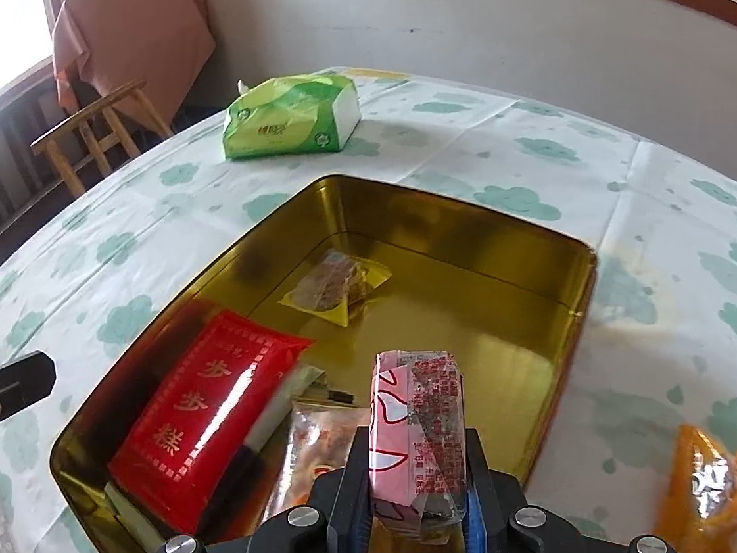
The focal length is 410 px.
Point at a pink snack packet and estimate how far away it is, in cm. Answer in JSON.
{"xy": [417, 445], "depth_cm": 9.8}
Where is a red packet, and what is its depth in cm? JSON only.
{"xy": [173, 459], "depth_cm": 14.3}
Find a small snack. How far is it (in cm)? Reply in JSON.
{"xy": [720, 513], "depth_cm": 12.4}
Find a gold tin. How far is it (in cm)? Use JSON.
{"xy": [490, 288], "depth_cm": 24.0}
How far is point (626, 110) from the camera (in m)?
0.869
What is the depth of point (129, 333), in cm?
23.0
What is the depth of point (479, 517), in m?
0.078
